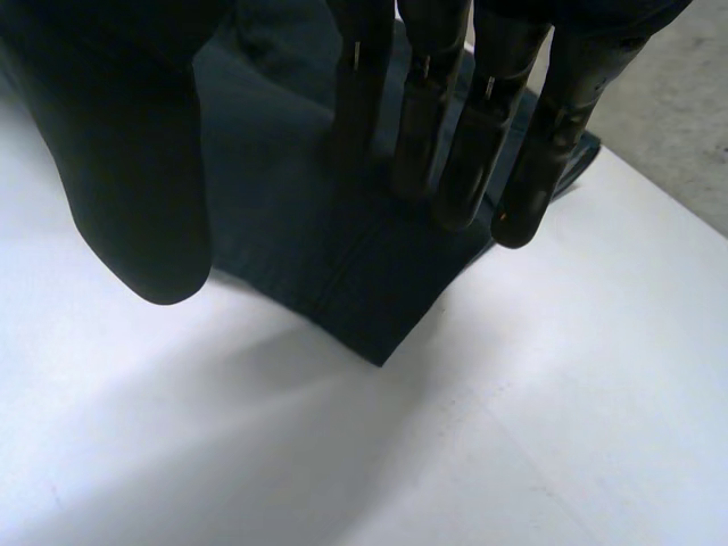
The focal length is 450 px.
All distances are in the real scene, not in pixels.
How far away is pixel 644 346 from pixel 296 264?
0.246 meters

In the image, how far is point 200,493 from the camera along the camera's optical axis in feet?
0.470

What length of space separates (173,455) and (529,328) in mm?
200

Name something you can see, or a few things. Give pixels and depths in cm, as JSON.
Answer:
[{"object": "shorts", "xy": [364, 290], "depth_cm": 20.2}]

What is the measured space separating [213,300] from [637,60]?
2.130 ft

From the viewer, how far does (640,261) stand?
398 millimetres

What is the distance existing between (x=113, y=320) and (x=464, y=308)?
0.174m

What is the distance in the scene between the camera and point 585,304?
30.5cm

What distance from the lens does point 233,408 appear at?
165 millimetres

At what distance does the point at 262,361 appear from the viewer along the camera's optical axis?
0.593 feet

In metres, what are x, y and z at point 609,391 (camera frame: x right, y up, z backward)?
(0.141, -0.069, -0.251)

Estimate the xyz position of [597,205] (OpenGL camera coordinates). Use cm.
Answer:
(24.2, 6.5, -45.4)

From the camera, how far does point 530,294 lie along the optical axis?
28.7 centimetres

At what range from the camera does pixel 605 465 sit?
0.699 ft

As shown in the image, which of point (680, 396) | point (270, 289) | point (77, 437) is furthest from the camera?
point (680, 396)

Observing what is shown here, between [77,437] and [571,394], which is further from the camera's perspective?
[571,394]

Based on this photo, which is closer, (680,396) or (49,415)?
(49,415)

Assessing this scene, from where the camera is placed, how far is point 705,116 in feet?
1.797
